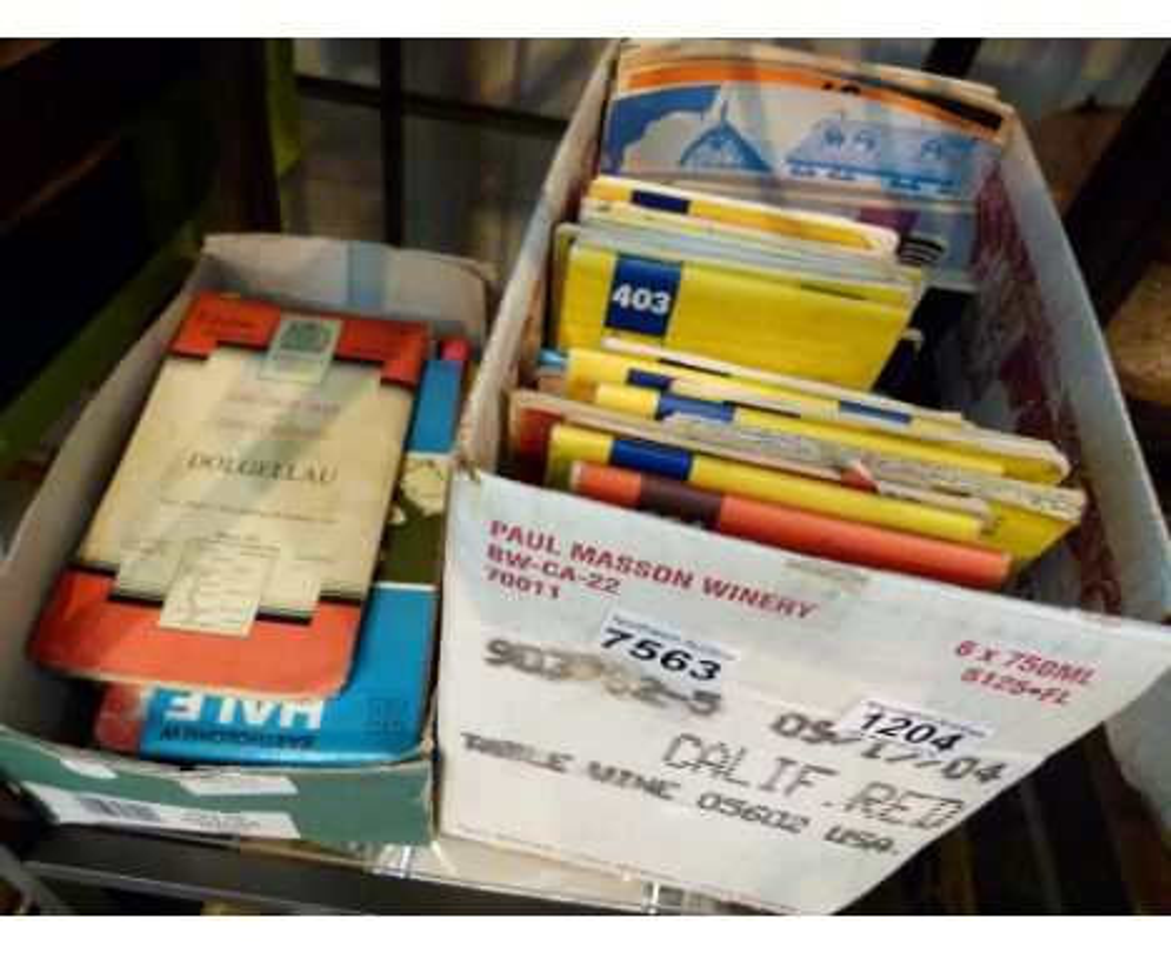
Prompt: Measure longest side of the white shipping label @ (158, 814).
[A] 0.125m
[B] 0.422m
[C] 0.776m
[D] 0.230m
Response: A

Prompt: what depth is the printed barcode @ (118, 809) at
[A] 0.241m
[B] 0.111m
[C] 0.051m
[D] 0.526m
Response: D

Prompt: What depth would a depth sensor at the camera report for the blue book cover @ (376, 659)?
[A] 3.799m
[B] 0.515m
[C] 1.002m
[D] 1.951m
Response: B

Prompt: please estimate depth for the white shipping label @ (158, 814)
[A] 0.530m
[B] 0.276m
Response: A

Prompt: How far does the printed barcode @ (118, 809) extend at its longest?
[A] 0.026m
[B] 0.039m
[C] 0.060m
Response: B

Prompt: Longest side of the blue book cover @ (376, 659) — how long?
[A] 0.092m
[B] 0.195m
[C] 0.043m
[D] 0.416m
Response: B

